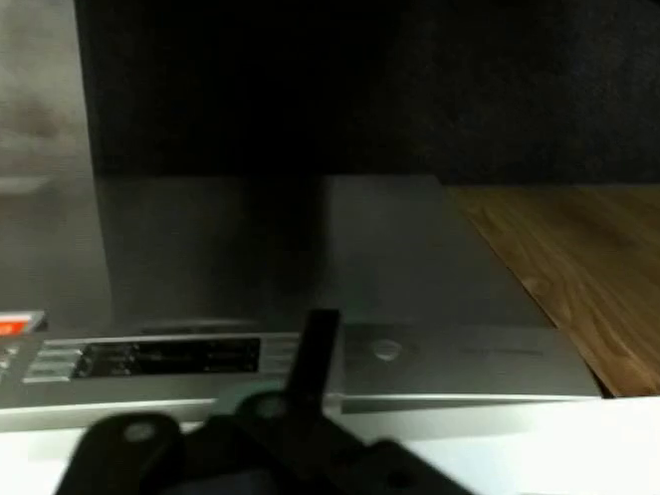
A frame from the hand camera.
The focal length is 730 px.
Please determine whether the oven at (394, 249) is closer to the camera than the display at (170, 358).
No.
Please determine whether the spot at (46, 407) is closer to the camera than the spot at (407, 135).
Yes.
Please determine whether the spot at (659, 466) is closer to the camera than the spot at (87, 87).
Yes.
